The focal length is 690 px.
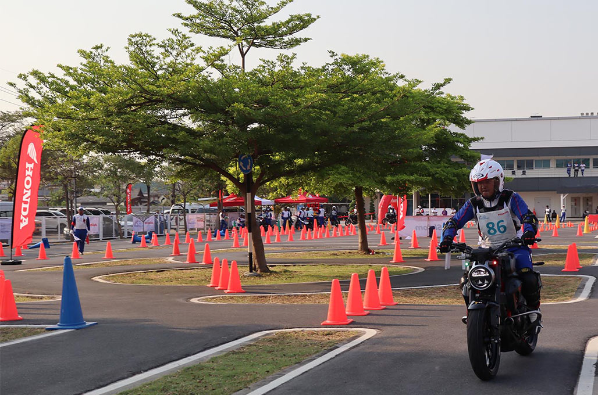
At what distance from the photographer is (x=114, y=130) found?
51.6ft

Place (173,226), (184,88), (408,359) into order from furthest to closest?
(173,226) → (184,88) → (408,359)

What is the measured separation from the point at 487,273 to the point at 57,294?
37.2ft

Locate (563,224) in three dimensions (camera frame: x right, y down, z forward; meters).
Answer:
(21.39, 2.19, 55.59)

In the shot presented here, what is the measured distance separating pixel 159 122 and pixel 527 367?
1159 centimetres

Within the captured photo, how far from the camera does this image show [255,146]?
56.8 ft

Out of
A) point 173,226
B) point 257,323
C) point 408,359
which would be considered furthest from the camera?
point 173,226

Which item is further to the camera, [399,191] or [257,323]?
[399,191]

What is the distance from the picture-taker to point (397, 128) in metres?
17.5

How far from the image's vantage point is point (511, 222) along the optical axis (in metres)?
7.02

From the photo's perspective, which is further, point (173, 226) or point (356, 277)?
point (173, 226)

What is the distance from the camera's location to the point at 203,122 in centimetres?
1656

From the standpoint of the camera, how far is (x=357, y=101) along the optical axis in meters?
17.3

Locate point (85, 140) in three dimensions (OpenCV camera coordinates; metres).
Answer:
(-4.94, -1.31, 15.91)

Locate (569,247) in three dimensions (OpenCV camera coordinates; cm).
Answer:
(694, 129, 1766)

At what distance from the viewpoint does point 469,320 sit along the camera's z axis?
6121 mm

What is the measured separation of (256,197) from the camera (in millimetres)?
56688

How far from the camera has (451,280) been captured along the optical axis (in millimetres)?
15797

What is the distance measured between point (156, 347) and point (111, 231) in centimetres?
3503

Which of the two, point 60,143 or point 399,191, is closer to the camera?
point 60,143

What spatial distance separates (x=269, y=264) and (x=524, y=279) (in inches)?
592

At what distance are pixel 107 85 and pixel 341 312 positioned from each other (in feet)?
30.0

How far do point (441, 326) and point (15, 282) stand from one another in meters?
12.2
